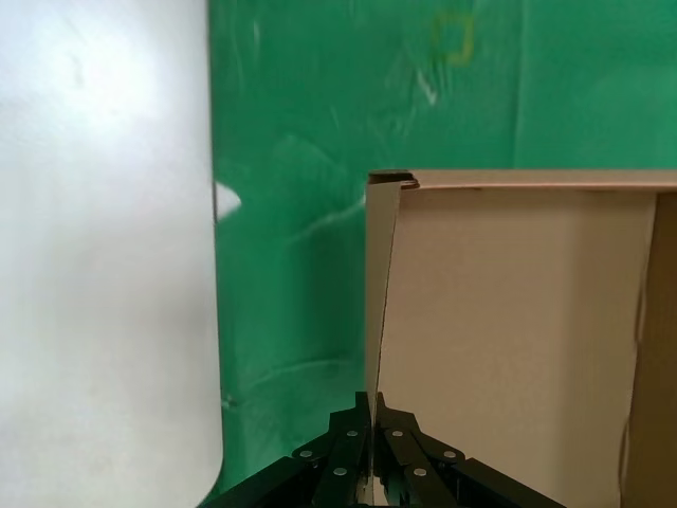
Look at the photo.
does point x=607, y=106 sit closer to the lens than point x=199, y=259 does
No.
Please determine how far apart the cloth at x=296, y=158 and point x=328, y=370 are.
0.165 meters.
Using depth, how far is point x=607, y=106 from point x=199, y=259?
0.422 meters.
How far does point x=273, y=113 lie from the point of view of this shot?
0.282 meters.
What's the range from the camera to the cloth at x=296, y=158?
0.293 meters.
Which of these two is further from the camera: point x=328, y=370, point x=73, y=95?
Point x=328, y=370.
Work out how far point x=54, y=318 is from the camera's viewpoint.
0.247 meters.
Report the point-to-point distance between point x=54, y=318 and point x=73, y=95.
0.131 meters.
